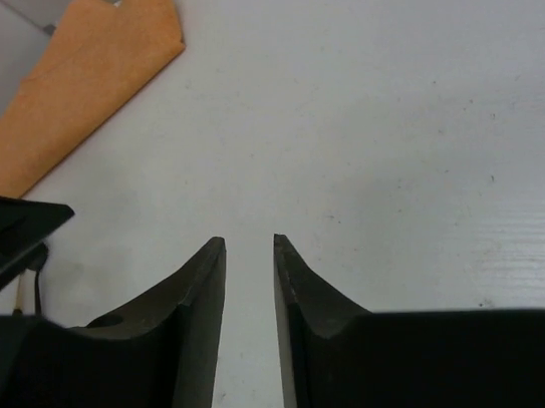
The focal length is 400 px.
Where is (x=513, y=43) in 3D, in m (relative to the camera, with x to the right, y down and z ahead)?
(0.163, -0.109, 0.267)

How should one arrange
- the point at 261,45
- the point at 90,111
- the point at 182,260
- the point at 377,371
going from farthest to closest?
1. the point at 90,111
2. the point at 261,45
3. the point at 182,260
4. the point at 377,371

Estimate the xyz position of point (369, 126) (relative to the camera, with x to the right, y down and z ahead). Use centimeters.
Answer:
(7.4, -5.9, 30.4)

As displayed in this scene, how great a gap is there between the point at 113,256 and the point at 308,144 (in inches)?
9.72

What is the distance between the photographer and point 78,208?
0.493m

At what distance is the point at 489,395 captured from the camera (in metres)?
0.031

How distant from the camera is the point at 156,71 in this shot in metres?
0.480

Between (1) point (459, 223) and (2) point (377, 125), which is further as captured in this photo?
(2) point (377, 125)

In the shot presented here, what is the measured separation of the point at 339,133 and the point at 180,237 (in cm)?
17.8

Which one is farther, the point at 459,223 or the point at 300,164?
the point at 300,164

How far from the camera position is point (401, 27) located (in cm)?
31.2

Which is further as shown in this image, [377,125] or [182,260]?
[182,260]

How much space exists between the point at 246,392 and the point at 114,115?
1.275 ft

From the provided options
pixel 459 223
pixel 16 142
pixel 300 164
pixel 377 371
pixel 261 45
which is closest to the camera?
pixel 377 371

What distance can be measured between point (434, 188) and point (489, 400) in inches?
10.03

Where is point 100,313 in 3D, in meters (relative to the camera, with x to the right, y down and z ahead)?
(-0.178, 0.113, 0.407)

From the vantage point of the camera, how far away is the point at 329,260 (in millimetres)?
291

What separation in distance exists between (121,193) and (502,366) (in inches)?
18.27

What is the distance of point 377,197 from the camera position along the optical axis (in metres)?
0.286

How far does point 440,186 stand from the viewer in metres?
0.265

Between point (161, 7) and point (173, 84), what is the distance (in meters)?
0.109

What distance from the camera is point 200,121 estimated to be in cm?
41.5

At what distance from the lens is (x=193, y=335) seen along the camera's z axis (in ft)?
0.289
